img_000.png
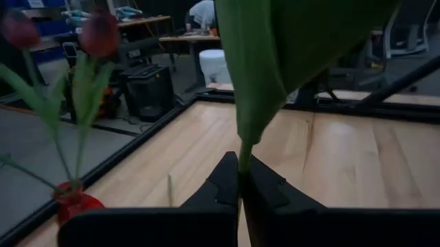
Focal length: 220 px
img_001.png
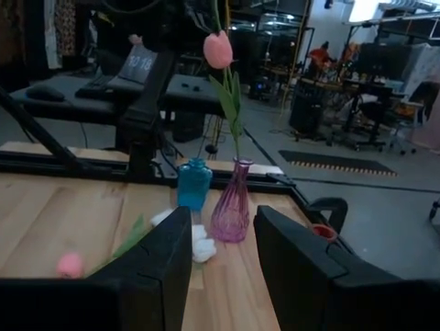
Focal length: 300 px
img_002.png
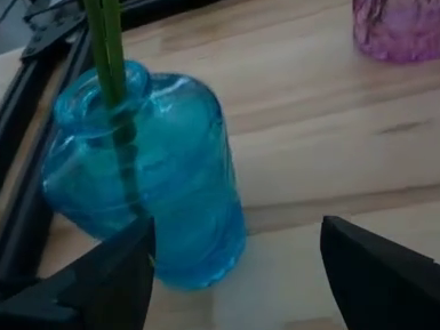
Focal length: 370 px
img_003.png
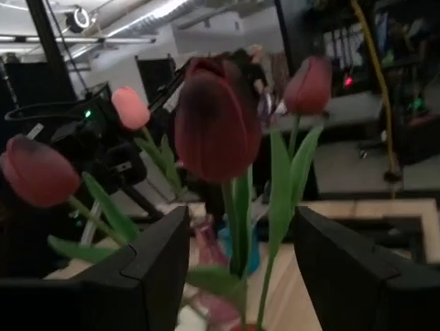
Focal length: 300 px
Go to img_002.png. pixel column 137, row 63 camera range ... 0.12 m.
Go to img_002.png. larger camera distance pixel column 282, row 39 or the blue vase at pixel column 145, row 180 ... Pixel column 282, row 39.
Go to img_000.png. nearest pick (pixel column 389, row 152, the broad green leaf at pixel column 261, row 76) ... The broad green leaf at pixel column 261, row 76.
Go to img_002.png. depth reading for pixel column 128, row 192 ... 0.11 m.
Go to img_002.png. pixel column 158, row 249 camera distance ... 0.13 m.
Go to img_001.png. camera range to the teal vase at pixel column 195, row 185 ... 0.57 m.
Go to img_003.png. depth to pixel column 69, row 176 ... 0.17 m.
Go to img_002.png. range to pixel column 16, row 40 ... 2.62 m.
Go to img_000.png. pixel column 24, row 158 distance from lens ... 2.03 m.
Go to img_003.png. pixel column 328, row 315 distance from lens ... 0.08 m.
